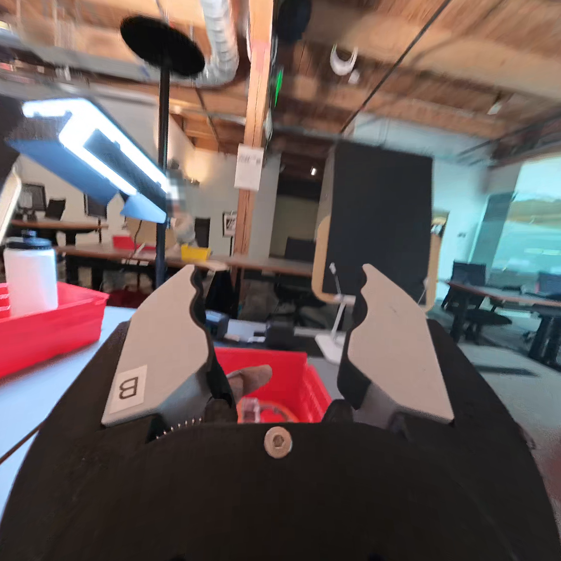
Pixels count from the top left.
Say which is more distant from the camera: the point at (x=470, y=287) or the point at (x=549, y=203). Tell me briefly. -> The point at (x=549, y=203), it's more distant.
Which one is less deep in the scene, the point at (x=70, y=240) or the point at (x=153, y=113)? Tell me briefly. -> Going with the point at (x=70, y=240).
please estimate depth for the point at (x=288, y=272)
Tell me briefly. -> Roughly 6.0 feet.
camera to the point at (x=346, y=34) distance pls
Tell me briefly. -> 8.3 feet or so.
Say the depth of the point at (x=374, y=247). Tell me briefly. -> 2.1 feet or so.
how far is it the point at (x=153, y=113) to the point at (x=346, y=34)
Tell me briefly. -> approx 11.1 feet
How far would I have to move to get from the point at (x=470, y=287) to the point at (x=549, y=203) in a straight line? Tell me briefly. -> Best guess: 13.8 feet.
